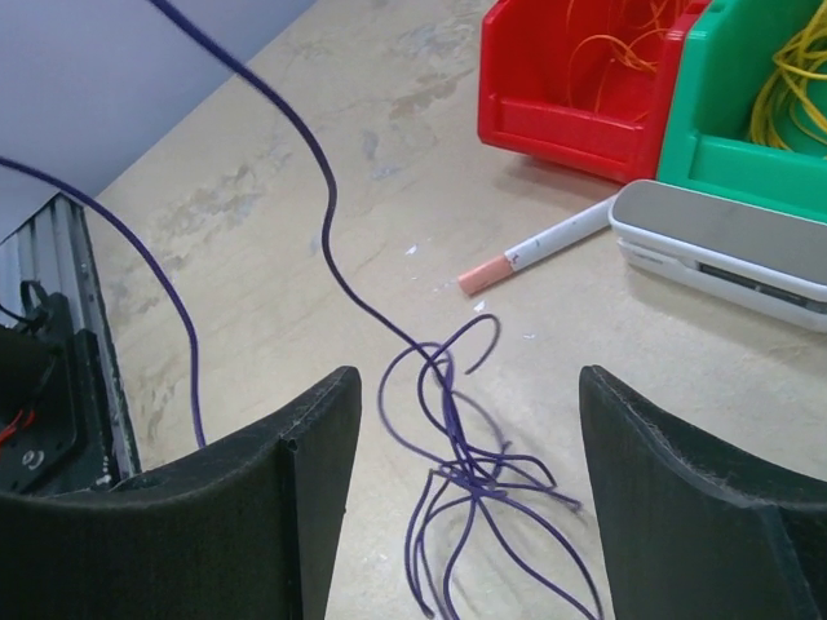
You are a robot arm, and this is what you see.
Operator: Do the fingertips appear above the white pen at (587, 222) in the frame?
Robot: no
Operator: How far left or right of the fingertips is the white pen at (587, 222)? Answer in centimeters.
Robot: 6.1 cm to the right
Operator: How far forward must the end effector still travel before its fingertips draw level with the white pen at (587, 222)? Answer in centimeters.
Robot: 14.3 cm
